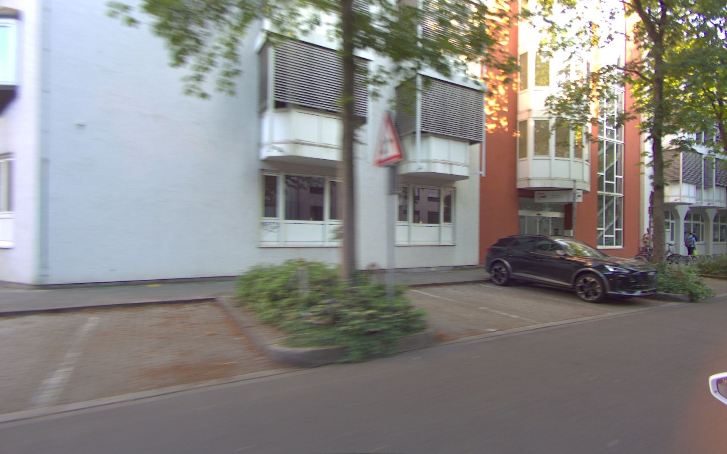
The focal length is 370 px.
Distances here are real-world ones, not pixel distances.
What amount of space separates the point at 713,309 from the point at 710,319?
1.60 metres

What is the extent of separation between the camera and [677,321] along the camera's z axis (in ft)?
21.7

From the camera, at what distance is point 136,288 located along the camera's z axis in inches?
322

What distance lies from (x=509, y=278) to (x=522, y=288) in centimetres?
199

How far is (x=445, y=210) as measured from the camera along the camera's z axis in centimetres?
1587

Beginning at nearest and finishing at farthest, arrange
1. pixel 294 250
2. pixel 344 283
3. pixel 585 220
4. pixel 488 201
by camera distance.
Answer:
pixel 344 283 → pixel 294 250 → pixel 488 201 → pixel 585 220

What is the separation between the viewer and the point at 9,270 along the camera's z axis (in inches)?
333

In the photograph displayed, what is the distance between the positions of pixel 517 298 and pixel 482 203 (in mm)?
7325

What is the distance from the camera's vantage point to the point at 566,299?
28.9 ft

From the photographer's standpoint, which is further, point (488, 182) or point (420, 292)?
point (488, 182)

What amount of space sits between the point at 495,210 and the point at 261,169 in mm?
9938

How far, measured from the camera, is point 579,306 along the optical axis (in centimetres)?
801

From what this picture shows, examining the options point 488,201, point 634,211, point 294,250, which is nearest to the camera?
point 294,250

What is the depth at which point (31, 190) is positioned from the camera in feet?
26.3

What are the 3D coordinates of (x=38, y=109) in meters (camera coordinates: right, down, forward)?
(-7.12, -2.51, 8.09)

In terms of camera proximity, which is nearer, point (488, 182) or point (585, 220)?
point (488, 182)

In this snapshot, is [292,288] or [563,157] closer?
[292,288]

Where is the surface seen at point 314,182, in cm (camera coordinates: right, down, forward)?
(-204, -179, 1476)

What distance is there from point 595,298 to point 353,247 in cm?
678

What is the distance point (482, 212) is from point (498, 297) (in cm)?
714

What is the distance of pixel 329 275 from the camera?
6.03 metres

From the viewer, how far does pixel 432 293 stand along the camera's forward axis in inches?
361

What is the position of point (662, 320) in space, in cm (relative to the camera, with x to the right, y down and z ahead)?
(533, 157, 671)
